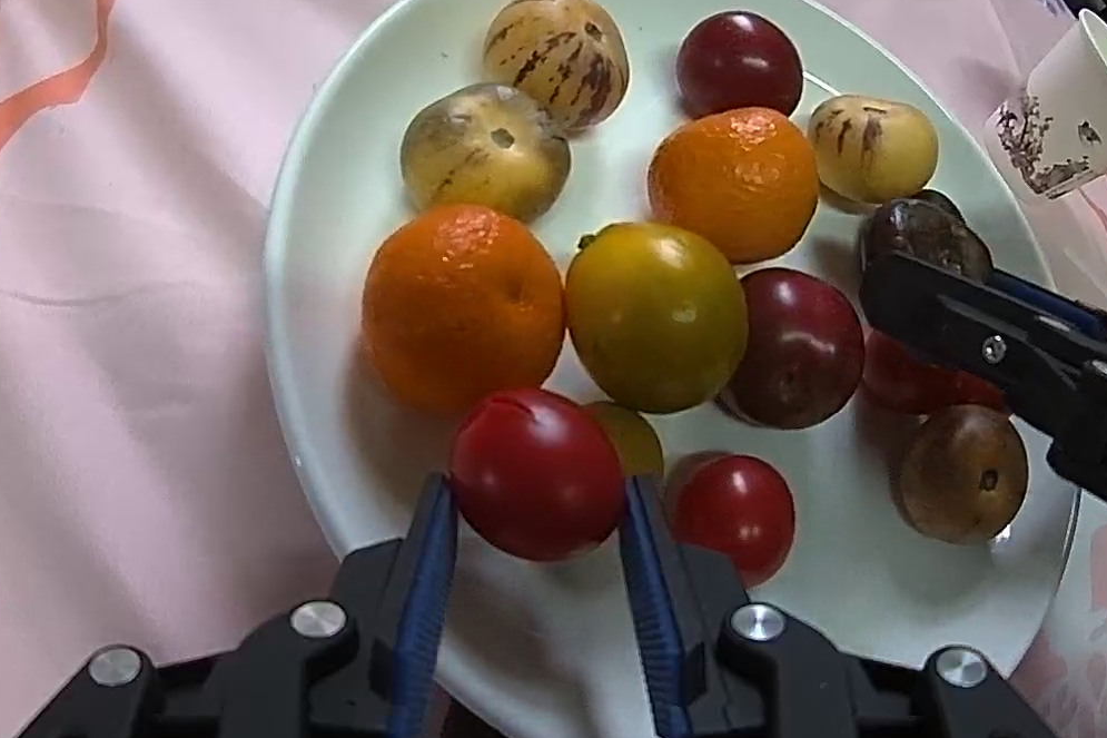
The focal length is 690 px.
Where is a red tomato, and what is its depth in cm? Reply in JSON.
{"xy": [532, 468], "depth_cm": 11.0}
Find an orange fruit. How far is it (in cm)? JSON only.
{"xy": [464, 297], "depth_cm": 13.2}
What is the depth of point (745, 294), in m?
0.159
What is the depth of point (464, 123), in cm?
15.7
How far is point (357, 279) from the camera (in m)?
0.155
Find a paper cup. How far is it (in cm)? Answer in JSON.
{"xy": [1088, 111], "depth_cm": 21.3}
